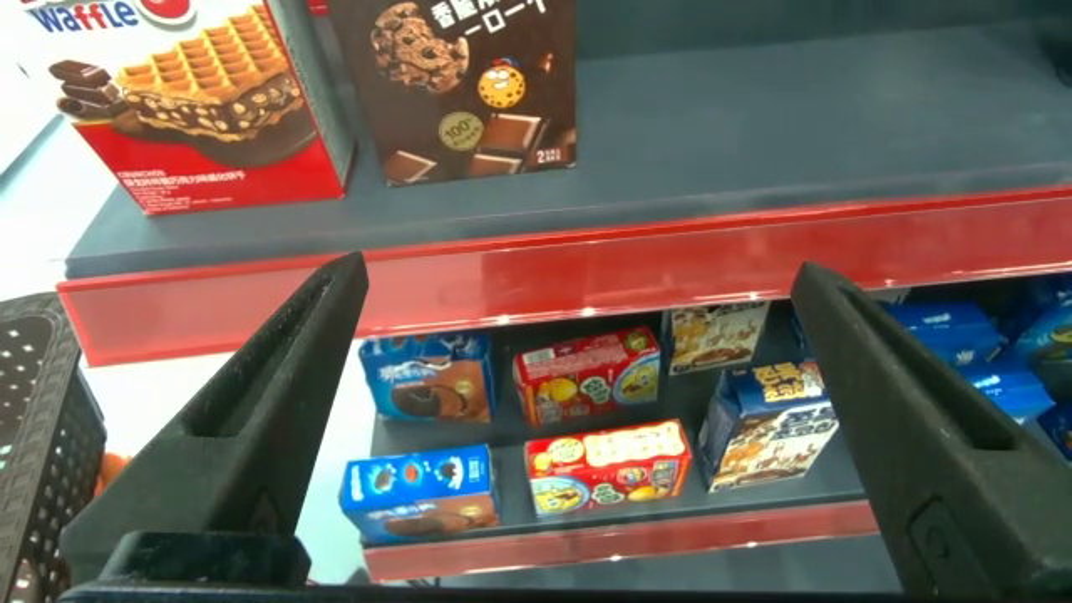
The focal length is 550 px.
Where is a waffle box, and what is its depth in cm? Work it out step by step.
Position in the image: (463, 64)
Edge pixels: (359, 92), (575, 92)
Size in pixels = 575 - 359 = 216 px
Actual size: about 8.5 cm
Depth = focal length * actual size / size in pixels = 550 * 8.5 / 216 = 21.6 cm
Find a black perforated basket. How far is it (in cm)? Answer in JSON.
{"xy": [51, 412], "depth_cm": 24.6}
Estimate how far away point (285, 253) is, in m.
0.233
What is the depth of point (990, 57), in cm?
29.3
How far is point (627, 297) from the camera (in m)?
0.238
